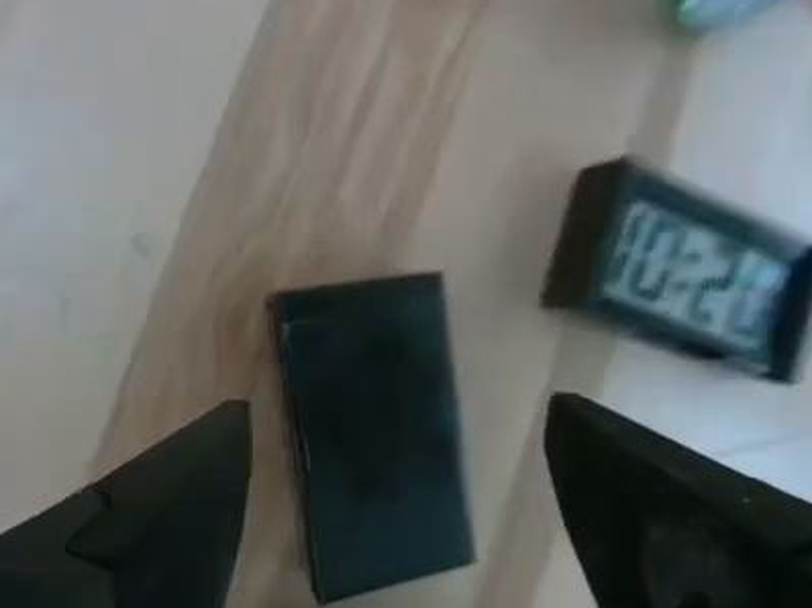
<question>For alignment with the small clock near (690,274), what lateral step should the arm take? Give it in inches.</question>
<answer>In the left-right direction, the small clock near (690,274) is displaced from the claw by 2.7 inches to the right.</answer>
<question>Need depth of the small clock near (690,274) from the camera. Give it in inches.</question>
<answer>Looking through the camera, the small clock near (690,274) is about 6.0 inches away.</answer>
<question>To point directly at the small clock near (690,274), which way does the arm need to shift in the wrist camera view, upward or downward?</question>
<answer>For the fingers to point right at the small clock near (690,274), the wrist-cam view says move up.</answer>
